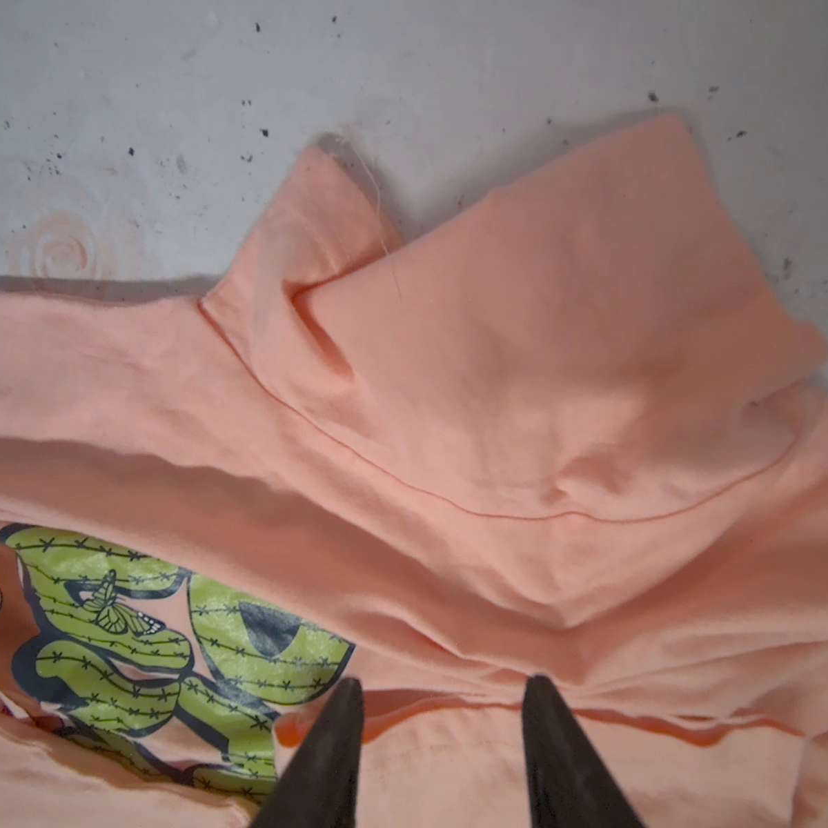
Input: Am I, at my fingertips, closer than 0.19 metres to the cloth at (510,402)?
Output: Yes.
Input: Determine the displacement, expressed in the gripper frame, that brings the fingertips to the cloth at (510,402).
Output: 0.025 metres right, 0.025 metres up and 0.086 metres forward.
